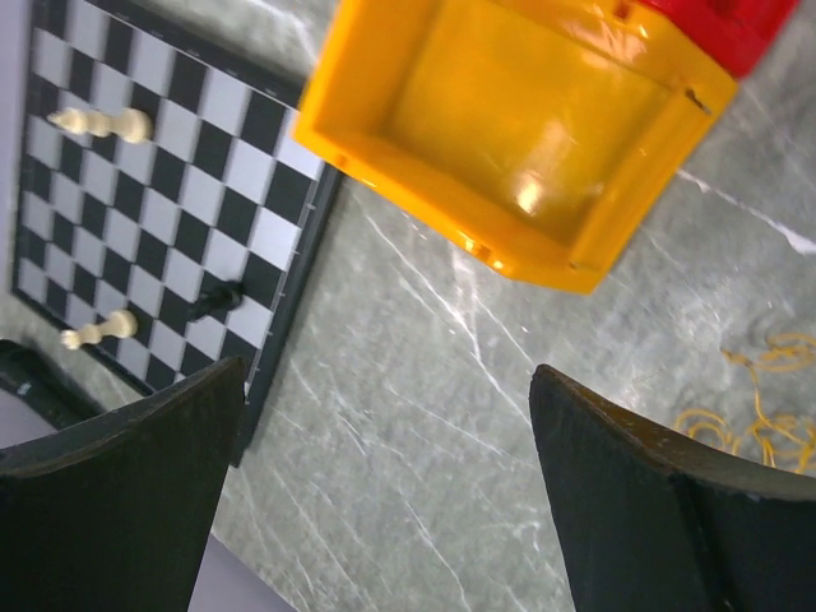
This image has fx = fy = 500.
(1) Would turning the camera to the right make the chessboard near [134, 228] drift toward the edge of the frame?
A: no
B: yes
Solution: B: yes
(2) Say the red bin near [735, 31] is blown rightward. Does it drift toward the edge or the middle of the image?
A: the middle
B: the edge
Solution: B: the edge
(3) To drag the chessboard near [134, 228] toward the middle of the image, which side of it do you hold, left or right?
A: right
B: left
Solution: A: right
